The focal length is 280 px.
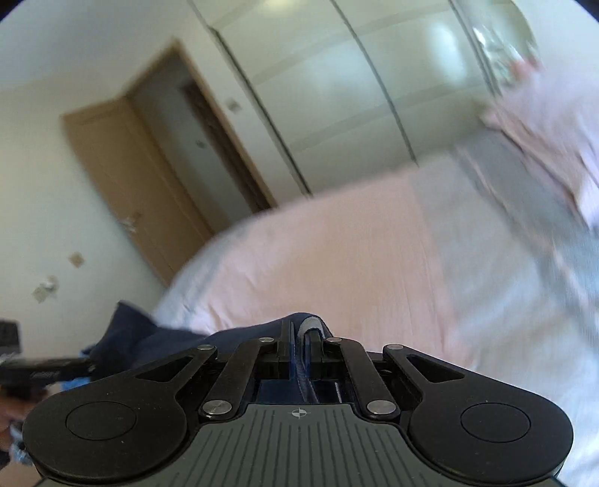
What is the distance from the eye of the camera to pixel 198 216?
2.376 meters

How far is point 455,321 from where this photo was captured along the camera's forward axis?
0.454 m

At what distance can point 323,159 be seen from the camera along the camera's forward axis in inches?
74.46

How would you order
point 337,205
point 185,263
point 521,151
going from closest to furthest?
point 521,151 < point 337,205 < point 185,263

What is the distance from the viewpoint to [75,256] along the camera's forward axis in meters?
1.385

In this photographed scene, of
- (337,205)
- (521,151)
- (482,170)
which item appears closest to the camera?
(521,151)

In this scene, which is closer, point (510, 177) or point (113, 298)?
point (510, 177)

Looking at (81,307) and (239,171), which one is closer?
(81,307)

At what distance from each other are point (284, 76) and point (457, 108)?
1171 mm

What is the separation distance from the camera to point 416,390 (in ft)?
0.203

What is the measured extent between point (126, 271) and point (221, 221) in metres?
1.619

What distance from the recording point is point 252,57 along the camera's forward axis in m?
1.528

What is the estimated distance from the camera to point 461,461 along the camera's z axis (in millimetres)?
35

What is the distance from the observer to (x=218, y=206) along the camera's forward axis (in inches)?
122.55

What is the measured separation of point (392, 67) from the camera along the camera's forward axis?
4.622 feet

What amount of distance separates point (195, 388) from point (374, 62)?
6.309 ft

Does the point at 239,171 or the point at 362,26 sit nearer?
the point at 362,26

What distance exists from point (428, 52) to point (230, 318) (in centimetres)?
185.4

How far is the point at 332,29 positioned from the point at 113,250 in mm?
2111

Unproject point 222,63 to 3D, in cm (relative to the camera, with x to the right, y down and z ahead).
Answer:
(-55.9, -136.5, 154.7)

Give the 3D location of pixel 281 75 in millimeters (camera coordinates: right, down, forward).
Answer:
(-142, -1231, 1579)

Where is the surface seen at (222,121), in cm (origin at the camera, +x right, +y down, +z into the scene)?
(-58.3, -100.2, 180.7)

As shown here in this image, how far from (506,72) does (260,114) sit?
1653 mm
